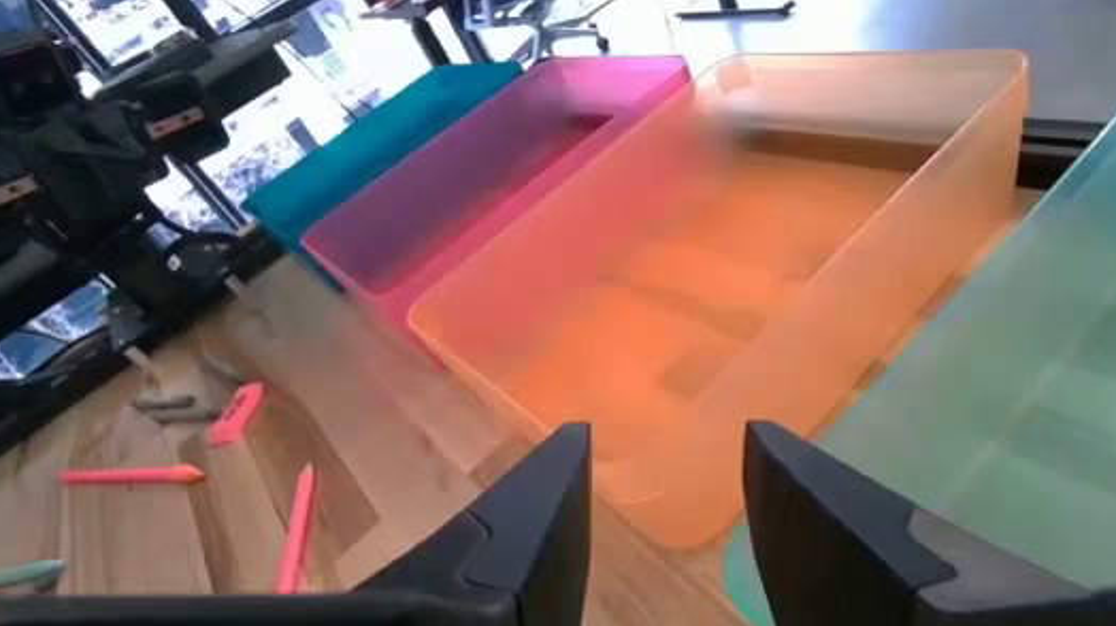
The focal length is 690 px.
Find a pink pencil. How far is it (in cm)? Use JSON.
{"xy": [301, 518], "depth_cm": 36.5}
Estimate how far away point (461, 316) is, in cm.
36.4
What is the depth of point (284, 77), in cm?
113.4
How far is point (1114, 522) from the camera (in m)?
0.207
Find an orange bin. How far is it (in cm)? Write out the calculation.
Pixel: (688, 301)
Endpoints: (565, 421), (905, 53)
Size in pixels = sqrt((905 - 565)^2 + (421 - 53)^2) = 501 px
True size ≈ 24.3 cm
Distance from the camera = focal length * true size / size in pixels = 690 * 24.3 / 501 = 33.5 cm
